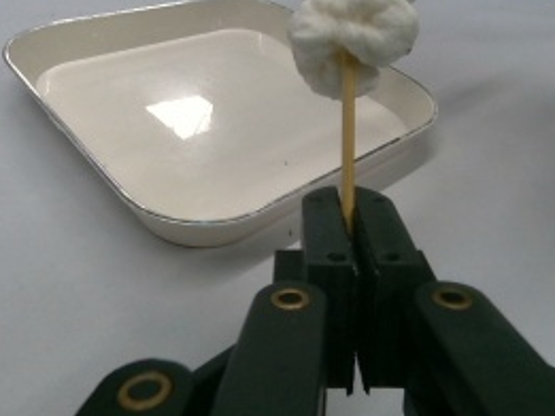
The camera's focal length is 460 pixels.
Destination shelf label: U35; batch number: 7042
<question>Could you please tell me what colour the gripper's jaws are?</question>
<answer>The gripper's jaws are black.</answer>
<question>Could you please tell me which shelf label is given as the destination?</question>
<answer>U35</answer>
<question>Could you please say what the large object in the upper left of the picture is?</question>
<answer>A shallow, cream-coloured tray</answer>
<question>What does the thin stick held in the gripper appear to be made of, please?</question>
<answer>Wood or bamboo</answer>
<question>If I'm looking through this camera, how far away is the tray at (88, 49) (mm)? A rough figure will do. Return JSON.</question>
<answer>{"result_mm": 227}</answer>
